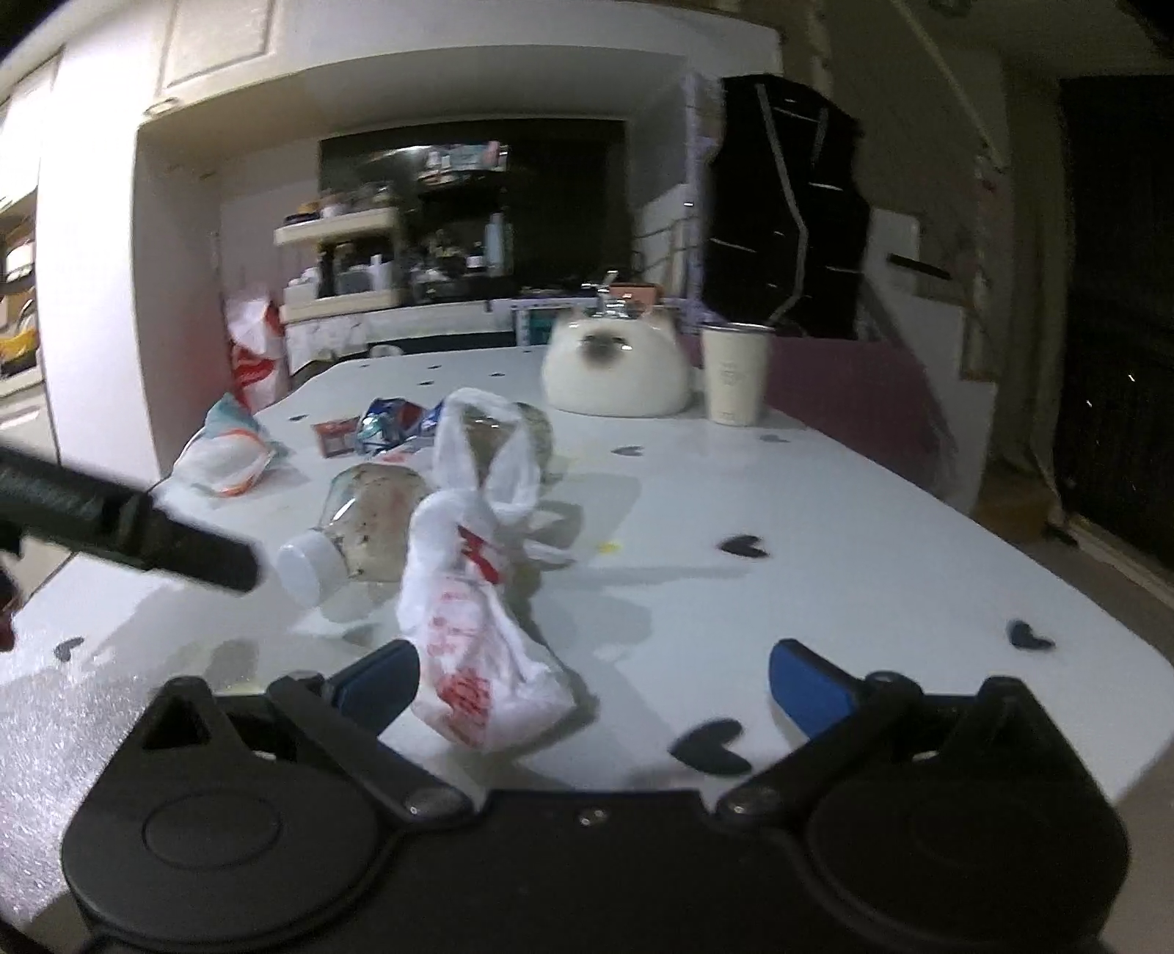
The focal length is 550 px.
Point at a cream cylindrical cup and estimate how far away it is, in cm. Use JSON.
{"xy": [735, 352], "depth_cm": 52.2}
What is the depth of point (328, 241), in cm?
119.8
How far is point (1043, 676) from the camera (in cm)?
18.4
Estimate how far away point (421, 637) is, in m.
0.177
